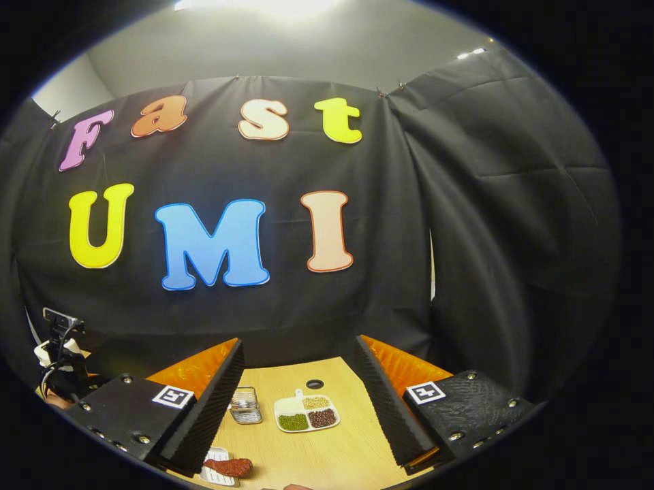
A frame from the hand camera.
estimated depth of the point at [333, 203]: 71.9 centimetres
the point at [204, 239] depth (from camera): 55.8 centimetres
3D dist the point at [128, 178] to the point at [333, 203]: 70.4 centimetres
depth of the point at [249, 155]: 61.4 centimetres
the point at [120, 265] or the point at [252, 370] in front: the point at [120, 265]
